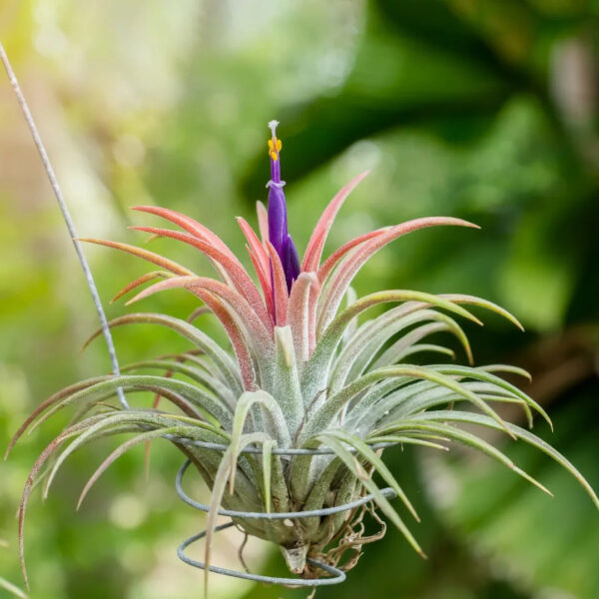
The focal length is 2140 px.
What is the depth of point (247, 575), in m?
0.402
